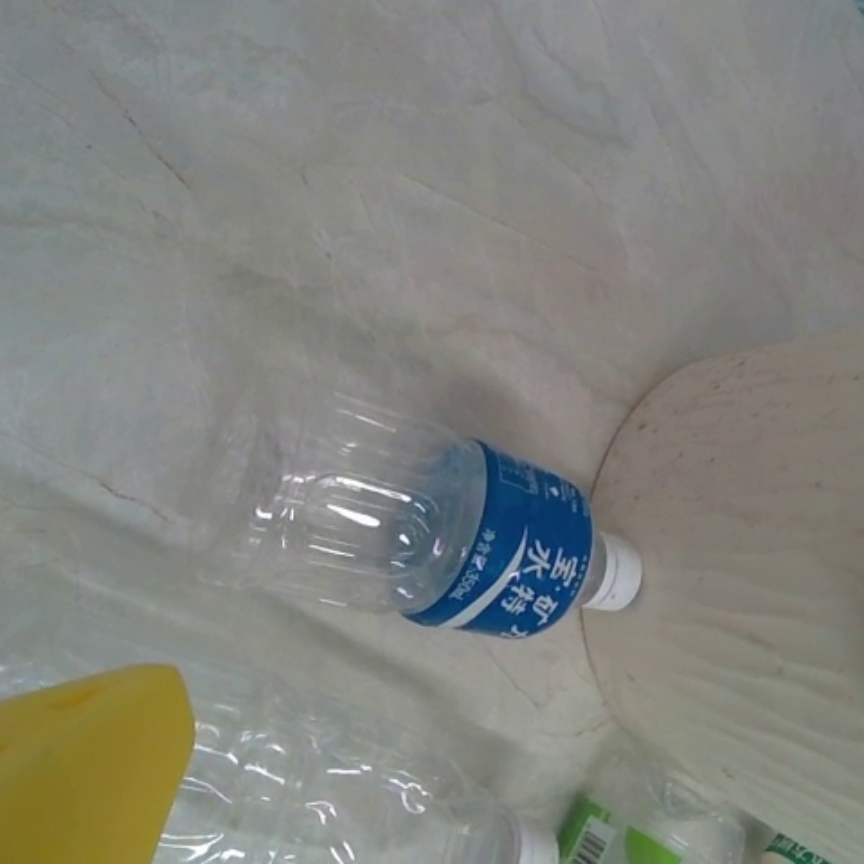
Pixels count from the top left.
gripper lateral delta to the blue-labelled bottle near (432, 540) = 3.3 cm left.
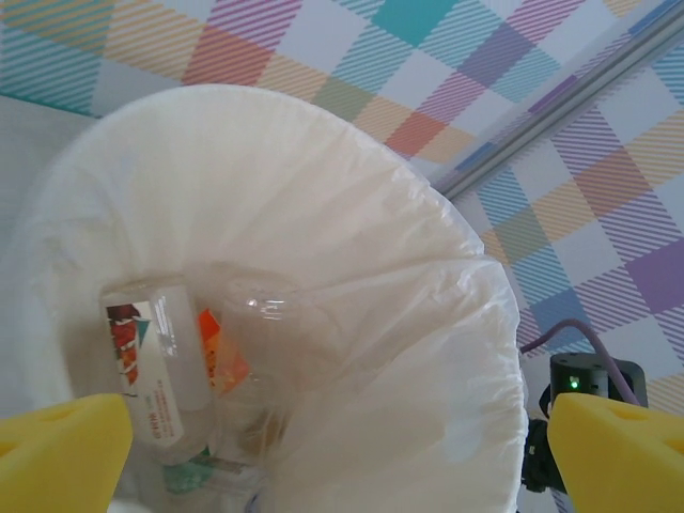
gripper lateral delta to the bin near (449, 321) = 8.0 cm right.
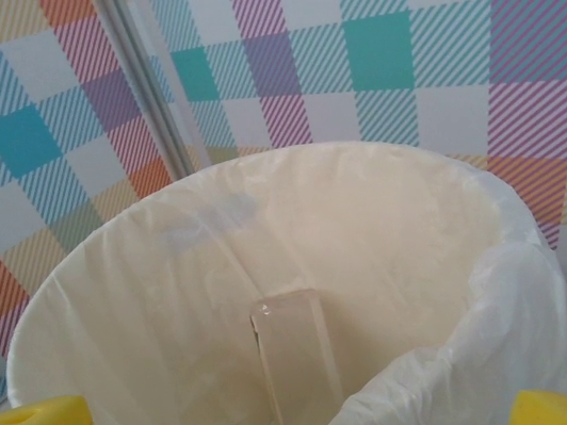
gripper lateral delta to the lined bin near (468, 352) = 5.8 cm right.
